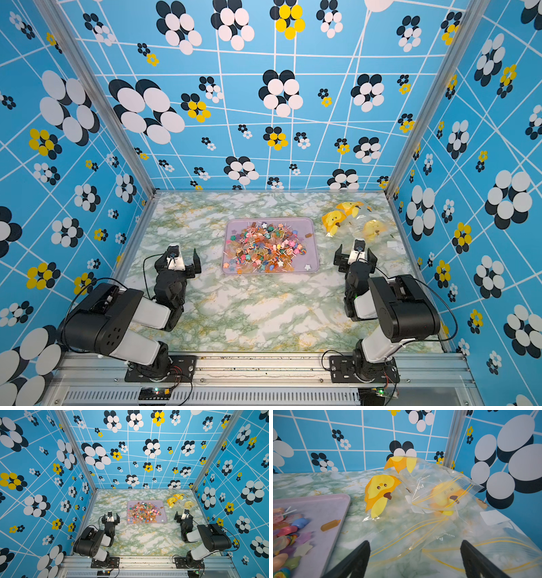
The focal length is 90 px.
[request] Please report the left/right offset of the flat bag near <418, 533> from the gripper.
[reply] Probably 1.1 cm to the right.
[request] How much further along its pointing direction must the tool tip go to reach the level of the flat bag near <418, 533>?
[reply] About 8.3 cm.
